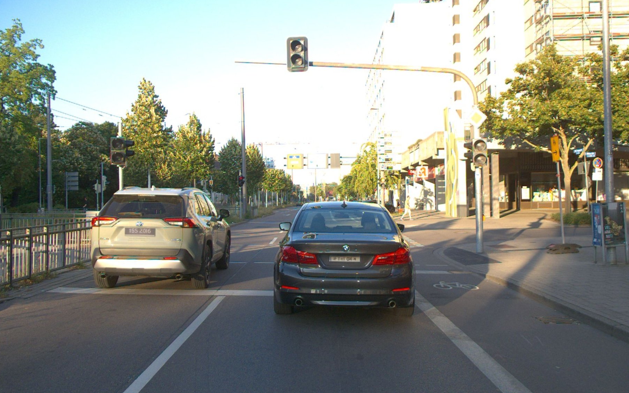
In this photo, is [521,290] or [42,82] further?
[42,82]

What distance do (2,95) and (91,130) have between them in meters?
12.8

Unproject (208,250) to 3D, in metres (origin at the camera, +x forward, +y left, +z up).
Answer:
(9.58, 1.81, -0.88)

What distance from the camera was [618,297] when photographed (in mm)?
7949

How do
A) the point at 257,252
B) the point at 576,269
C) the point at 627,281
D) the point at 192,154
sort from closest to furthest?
1. the point at 627,281
2. the point at 576,269
3. the point at 257,252
4. the point at 192,154

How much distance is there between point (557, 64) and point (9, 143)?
1334 inches

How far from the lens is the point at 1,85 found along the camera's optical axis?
6364 cm

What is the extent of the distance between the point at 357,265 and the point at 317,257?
0.48 m

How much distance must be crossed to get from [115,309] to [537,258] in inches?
389

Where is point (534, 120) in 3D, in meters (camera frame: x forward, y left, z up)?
(32.05, -12.58, 4.16)

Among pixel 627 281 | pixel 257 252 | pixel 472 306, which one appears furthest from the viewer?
pixel 257 252

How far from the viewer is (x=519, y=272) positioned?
10786 mm

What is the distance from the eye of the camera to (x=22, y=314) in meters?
7.26

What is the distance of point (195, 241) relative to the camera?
8792 millimetres

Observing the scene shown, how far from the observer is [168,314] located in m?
7.49

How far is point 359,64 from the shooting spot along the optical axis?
1632cm

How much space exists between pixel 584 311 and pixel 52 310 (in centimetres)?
709

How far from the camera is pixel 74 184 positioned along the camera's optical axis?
232 ft

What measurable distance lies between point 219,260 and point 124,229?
11.3 ft

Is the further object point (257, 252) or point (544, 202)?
point (544, 202)

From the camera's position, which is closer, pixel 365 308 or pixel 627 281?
pixel 365 308

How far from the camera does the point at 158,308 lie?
7858mm

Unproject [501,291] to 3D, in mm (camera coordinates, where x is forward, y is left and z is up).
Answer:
(9429, -3141, -1528)
